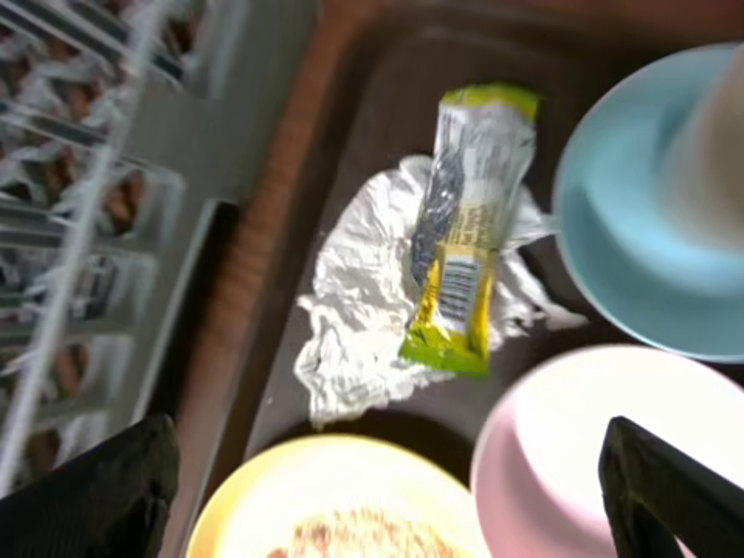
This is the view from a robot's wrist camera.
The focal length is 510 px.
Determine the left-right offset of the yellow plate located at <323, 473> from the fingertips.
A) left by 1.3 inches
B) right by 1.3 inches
A)
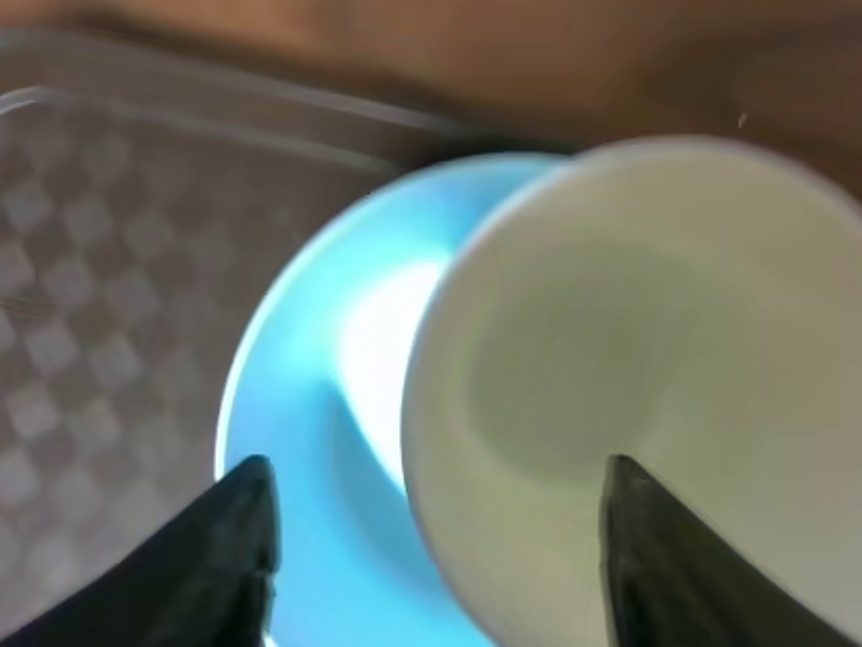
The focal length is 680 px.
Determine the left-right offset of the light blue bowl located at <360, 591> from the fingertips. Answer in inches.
Left by 0.6 inches.
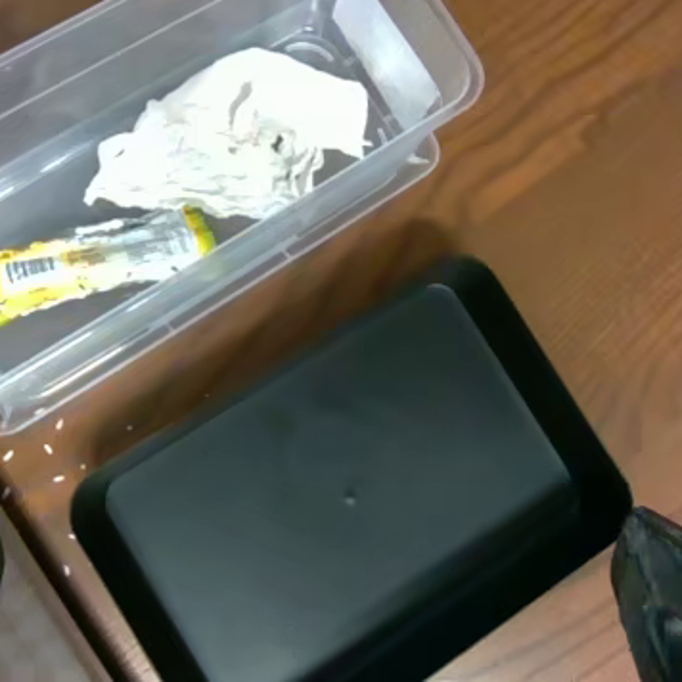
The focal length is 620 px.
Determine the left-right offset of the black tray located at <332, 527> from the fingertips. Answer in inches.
Right by 0.7 inches.
